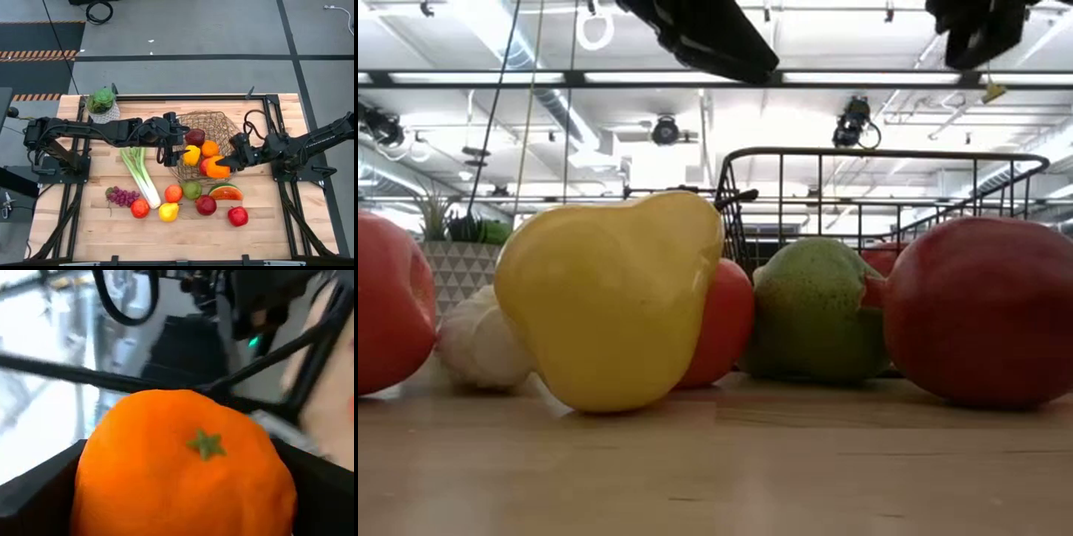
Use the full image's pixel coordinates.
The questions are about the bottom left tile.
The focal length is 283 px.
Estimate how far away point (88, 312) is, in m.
4.401
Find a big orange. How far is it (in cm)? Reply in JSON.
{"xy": [184, 478], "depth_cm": 7.1}
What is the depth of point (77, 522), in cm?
7.6
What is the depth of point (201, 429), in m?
0.080
